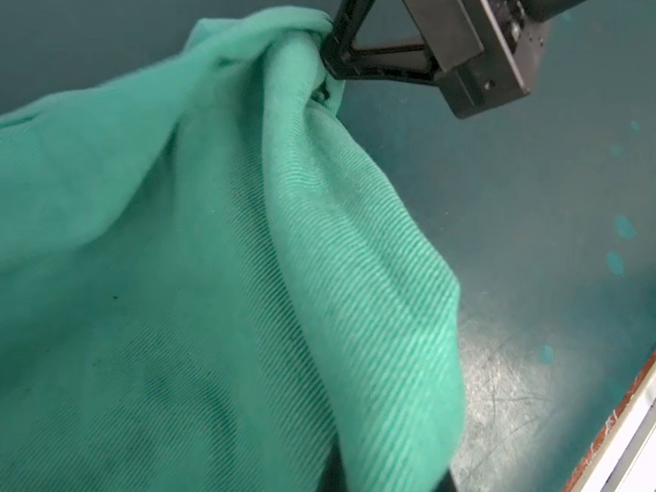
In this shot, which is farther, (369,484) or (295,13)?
(295,13)

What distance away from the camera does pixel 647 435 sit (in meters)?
0.220

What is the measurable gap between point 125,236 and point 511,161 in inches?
8.90

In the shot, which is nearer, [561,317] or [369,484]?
[369,484]

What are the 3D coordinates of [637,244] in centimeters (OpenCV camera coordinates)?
(22.4, 0.0, 24.4)

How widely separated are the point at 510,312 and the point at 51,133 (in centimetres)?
24.1

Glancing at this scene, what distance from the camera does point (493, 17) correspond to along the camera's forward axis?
4.39 inches

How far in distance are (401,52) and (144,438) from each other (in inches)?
7.32

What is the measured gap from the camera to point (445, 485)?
0.228 ft

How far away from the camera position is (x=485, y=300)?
0.728ft

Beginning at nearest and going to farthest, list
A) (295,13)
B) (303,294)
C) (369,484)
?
(369,484), (303,294), (295,13)

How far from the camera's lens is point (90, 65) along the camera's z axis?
0.702ft

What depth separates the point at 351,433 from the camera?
0.246 ft

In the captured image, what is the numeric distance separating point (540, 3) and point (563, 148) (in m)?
0.169

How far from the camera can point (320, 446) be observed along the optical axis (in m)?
0.111

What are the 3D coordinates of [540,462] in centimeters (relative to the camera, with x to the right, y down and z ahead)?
(12.3, 11.7, 21.0)

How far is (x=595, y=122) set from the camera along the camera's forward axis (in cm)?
25.7

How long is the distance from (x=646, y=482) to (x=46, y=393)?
0.323 meters

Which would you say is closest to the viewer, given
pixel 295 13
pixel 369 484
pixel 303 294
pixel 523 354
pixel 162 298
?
pixel 369 484

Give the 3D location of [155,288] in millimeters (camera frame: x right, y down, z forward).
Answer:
(-77, 17, 192)

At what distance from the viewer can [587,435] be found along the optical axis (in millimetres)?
216

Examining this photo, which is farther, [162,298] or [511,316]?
[511,316]
